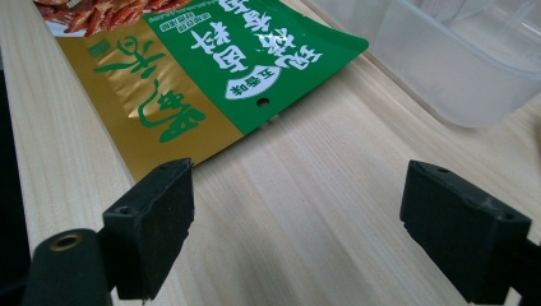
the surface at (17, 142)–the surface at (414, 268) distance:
22 centimetres
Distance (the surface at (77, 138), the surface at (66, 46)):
9 centimetres
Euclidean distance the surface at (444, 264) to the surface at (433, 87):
12 centimetres
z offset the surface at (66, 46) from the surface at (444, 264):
12 centimetres
